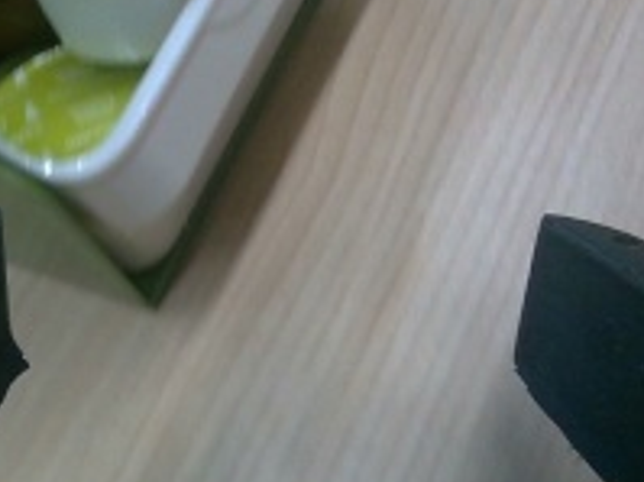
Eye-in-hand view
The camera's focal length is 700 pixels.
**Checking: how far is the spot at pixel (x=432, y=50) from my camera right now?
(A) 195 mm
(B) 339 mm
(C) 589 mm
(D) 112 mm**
(A) 195 mm

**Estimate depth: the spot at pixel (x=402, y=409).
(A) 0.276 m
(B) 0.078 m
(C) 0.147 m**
(C) 0.147 m

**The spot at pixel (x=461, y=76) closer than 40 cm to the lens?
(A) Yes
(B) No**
(A) Yes

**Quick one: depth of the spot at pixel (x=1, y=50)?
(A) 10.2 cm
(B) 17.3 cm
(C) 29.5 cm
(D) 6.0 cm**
(B) 17.3 cm

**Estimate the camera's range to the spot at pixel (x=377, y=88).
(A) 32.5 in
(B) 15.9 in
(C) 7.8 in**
(C) 7.8 in

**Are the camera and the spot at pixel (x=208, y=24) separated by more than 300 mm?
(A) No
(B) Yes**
(A) No

